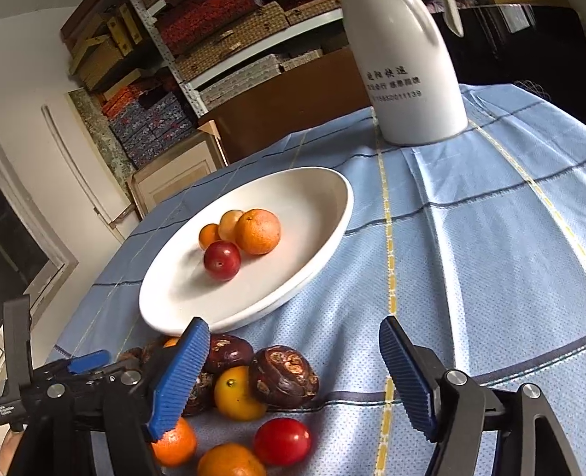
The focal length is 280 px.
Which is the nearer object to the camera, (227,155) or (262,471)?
(262,471)

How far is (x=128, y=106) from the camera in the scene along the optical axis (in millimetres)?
1284

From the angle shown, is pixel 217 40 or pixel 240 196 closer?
pixel 240 196

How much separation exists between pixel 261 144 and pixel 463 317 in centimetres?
120.9

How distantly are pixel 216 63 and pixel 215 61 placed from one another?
1.2 cm

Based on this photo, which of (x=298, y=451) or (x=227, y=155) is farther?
(x=227, y=155)

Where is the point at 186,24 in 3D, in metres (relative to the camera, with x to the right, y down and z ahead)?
(-0.438, -0.886, 0.866)

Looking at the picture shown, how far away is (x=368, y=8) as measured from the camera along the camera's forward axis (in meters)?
0.265

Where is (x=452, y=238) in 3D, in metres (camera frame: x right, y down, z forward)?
(0.125, 0.000, 0.199)

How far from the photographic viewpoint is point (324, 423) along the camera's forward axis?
131mm

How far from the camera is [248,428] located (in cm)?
15.2

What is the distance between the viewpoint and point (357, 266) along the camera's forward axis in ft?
0.740

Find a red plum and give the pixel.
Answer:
(223, 261)

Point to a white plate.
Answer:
[312, 256]

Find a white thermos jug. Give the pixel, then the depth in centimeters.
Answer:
[404,58], 28.2 centimeters

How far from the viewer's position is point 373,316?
0.595 feet

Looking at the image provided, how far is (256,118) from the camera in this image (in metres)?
1.172

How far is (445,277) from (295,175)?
236mm

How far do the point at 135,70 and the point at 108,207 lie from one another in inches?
31.32

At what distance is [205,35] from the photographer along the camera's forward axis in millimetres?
922

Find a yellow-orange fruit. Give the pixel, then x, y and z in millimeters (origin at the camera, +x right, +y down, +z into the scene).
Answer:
(235, 394), at (-33, 89, 143)
